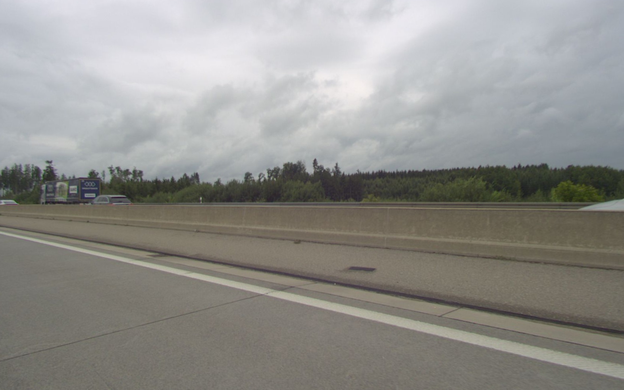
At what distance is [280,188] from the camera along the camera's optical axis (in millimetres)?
72476

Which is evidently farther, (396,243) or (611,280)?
(396,243)

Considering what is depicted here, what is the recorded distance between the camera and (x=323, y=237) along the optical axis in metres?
9.89

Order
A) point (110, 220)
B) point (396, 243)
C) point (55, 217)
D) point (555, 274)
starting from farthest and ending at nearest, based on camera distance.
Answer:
point (55, 217) > point (110, 220) > point (396, 243) > point (555, 274)

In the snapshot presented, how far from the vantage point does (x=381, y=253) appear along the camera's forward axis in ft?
27.6

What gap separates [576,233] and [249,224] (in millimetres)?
8154

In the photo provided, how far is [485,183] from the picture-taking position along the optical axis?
47.9 m

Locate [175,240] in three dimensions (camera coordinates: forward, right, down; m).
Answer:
(12.55, -4.37, 1.41)

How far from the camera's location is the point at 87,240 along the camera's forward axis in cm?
1456

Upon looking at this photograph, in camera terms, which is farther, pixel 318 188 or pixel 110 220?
pixel 318 188

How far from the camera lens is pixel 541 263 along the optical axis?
6663 millimetres

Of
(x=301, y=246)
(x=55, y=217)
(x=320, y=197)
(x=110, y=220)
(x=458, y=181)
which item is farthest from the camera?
(x=320, y=197)

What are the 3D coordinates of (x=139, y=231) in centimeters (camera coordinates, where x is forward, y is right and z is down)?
(1538, -680, 140)

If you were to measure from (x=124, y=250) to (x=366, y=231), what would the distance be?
7.58 metres

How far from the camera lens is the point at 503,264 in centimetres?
685

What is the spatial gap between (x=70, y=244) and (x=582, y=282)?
14275 mm

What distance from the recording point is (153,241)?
42.4 feet

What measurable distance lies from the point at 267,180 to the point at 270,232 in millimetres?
62176

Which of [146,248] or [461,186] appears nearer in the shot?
[146,248]

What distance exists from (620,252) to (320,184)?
5966 centimetres

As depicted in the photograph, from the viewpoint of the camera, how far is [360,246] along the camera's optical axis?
9.14m

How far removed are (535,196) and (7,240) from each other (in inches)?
2332

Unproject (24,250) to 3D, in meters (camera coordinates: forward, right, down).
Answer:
(11.84, -8.78, 1.64)
